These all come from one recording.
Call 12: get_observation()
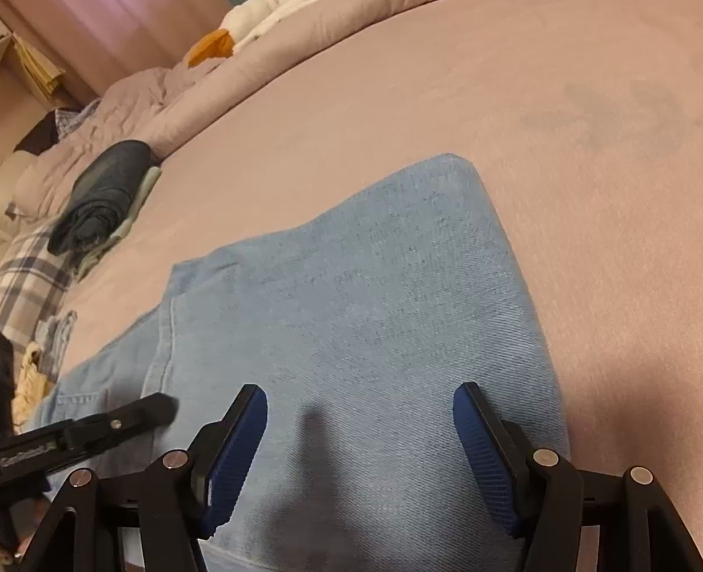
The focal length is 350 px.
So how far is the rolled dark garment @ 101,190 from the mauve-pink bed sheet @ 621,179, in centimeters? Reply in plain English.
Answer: approx 68 cm
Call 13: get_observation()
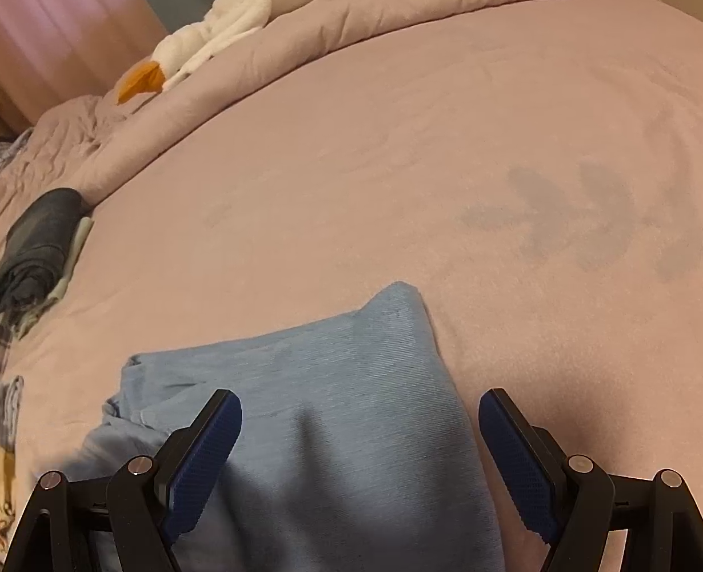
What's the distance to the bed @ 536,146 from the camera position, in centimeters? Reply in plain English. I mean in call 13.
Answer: Maybe 21 cm.
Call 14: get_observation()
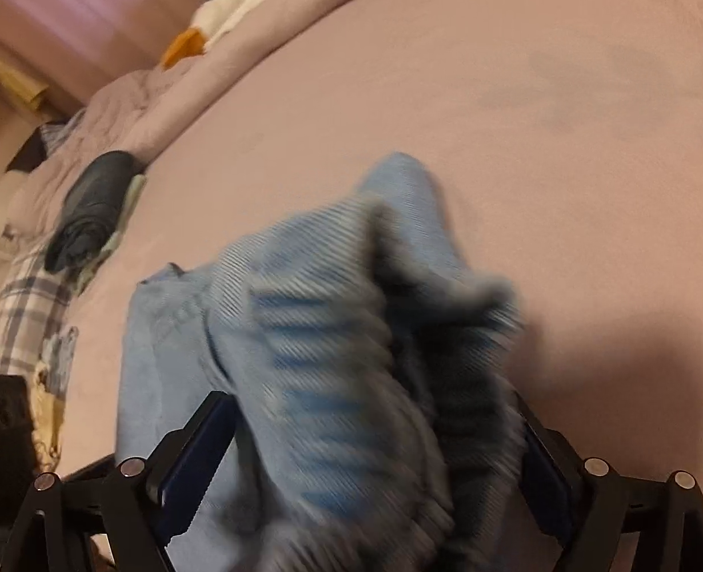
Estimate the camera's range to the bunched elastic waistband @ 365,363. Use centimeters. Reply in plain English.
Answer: Roughly 8 cm from the viewpoint.
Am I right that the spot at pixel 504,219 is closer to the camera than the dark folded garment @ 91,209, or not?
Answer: yep
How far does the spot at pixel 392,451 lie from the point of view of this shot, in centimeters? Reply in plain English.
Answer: 7 cm.
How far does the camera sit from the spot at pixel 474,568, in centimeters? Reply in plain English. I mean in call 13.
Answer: 10 cm or so.
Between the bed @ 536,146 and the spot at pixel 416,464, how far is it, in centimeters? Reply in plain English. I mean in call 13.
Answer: It's about 22 cm.
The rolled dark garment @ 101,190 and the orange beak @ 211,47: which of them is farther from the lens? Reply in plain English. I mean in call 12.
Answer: Looks like the orange beak.
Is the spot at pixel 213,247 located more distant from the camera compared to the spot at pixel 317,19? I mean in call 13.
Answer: nope
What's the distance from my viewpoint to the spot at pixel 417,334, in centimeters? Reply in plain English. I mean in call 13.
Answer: The depth is 16 cm.
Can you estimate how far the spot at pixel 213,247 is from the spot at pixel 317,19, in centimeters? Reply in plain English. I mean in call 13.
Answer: roughly 41 cm
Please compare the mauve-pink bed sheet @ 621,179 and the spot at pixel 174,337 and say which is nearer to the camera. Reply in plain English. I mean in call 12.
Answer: Should be the mauve-pink bed sheet @ 621,179.
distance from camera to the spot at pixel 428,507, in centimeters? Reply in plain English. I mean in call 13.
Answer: About 12 cm from the camera.
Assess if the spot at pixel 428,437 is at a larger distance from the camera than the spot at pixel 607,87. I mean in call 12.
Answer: nope
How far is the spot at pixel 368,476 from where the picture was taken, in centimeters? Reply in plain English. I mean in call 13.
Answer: 13 cm.
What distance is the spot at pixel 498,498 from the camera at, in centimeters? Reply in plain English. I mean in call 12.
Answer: 7 cm.
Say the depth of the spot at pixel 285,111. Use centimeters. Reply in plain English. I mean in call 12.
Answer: I'd say 40 cm.
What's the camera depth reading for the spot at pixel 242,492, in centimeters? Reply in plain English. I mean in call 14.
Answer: It's roughly 11 cm from the lens.
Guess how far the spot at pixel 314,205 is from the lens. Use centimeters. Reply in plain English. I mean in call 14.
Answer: 20 cm, roughly.
